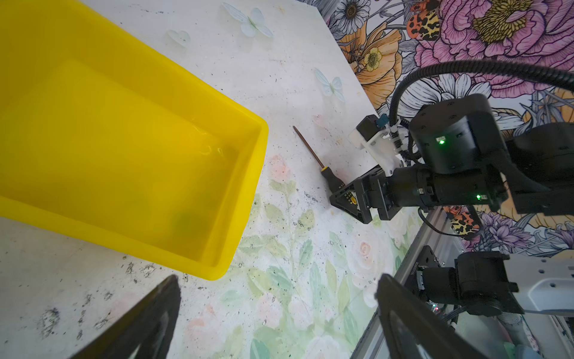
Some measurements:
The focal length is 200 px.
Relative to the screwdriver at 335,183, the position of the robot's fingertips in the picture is lower.
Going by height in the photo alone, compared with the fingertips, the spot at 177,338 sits lower.
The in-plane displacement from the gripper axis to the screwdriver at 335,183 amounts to 107 mm right and 97 mm down.
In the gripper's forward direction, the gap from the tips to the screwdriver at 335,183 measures 267 mm.
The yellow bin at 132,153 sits 233 mm from the camera.
